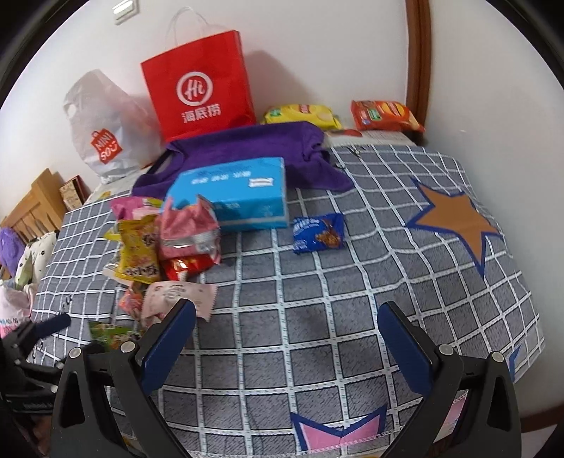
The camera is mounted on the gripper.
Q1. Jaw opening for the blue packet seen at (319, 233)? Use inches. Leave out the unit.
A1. 1.5

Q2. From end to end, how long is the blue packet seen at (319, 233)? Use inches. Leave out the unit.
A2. 2.4

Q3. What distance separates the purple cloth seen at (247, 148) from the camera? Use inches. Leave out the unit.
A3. 16.7

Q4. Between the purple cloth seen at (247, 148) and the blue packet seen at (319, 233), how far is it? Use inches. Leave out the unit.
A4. 11.3

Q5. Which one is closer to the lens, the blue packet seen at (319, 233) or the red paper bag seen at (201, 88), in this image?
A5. blue packet

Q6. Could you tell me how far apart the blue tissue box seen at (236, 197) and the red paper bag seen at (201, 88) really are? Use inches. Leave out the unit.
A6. 13.5

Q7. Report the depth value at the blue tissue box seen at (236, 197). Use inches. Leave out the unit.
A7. 9.0

